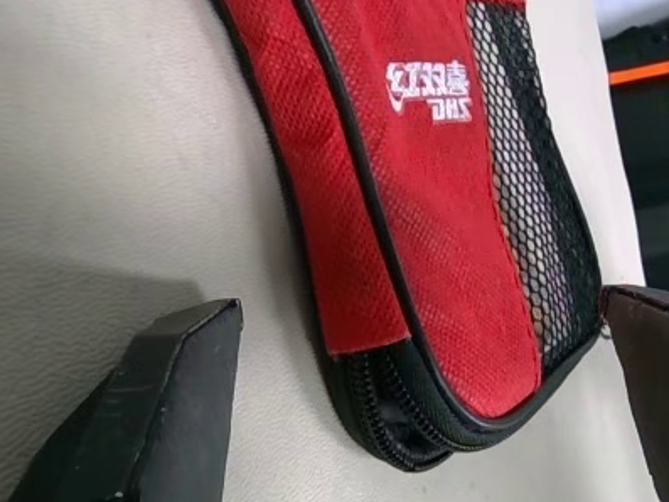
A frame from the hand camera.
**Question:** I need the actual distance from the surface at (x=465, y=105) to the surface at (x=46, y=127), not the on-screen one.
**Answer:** 11.9 centimeters

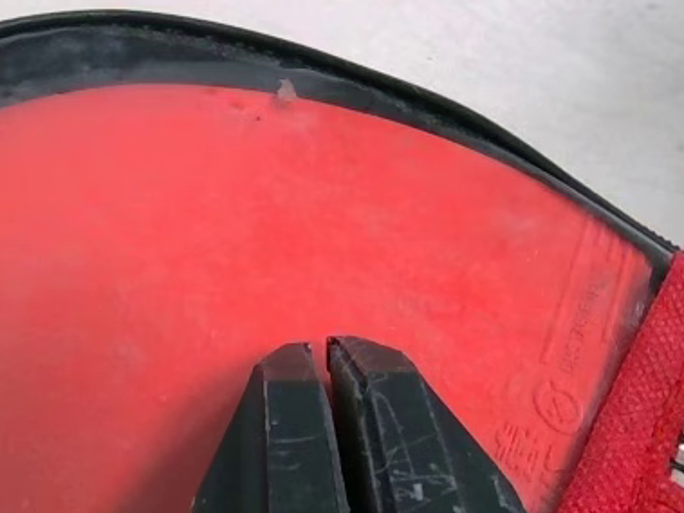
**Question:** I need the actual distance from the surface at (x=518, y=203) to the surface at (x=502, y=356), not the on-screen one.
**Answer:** 3.1 centimeters

